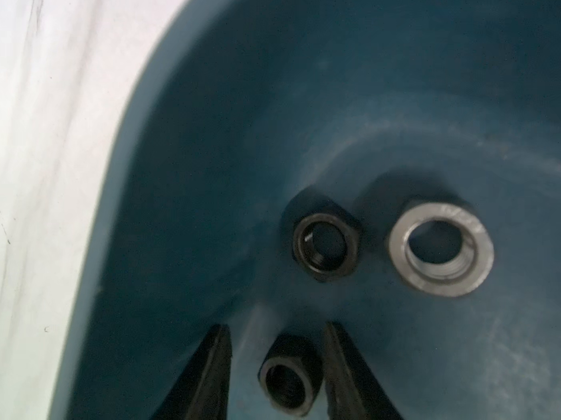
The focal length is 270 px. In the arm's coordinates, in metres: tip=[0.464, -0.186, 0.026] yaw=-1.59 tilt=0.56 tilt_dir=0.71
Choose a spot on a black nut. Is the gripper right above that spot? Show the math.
Black nut: at (292, 380)
Spot straight below the gripper: (276, 323)
Error right in the picture ≈ 0.008 m
Error up in the picture ≈ -0.016 m
Picture right, in the arm's axes = (cos(yaw), sin(yaw)) = (cos(-1.59), sin(-1.59)) = (-0.019, -1.000)
Picture up, in the arm's axes = (-sin(yaw), cos(yaw)) = (1.000, -0.019)
Move = error right · picture right + error up · picture up = 0.008 · (-0.019, -1.000) + (-0.016) · (1.000, -0.019) = (-0.016, -0.008) m
Target = tip + move = (0.464, -0.186) + (-0.016, -0.008) = (0.448, -0.194) m
Length of the move = √((-0.016)² + (-0.008)²) = 0.018 m
Lined up (within 0.02 m)? 0.018 < 0.02, so yes
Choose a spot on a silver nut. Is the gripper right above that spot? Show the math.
Silver nut: at (441, 247)
Spot straight below the gripper: (276, 323)
Error right in the picture ≈ 0.052 m
Error up in the picture ≈ 0.034 m
Picture right, in the arm's axes = (cos(yaw), sin(yaw)) = (cos(-1.59), sin(-1.59)) = (-0.019, -1.000)
Picture up, in the arm's axes = (-sin(yaw), cos(yaw)) = (1.000, -0.019)
Move = error right · picture right + error up · picture up = 0.052 · (-0.019, -1.000) + 0.034 · (1.000, -0.019) = (0.033, -0.053) m
Target = tip + move = (0.464, -0.186) + (0.033, -0.053) = (0.497, -0.239) m
Length of the move = √(0.033² + (-0.053)²) = 0.062 m
Lined up (within 0.02 m)? 0.062 ≥ 0.02, so no
